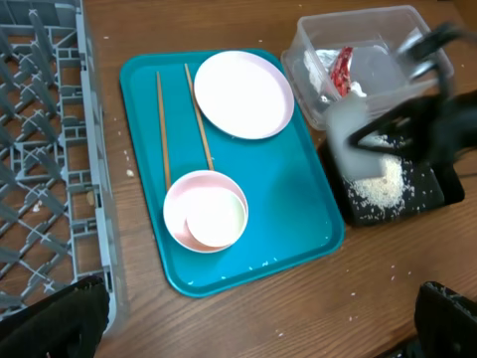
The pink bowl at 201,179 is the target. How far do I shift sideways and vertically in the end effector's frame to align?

Left: 91 mm; down: 135 mm

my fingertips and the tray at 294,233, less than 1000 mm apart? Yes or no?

Yes

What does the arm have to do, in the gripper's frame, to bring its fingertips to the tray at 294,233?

Right: 52 mm; down: 244 mm; forward: 373 mm

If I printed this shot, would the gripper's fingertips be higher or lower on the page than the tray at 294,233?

Lower

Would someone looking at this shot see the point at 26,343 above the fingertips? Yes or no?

No

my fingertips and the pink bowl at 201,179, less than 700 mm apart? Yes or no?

Yes

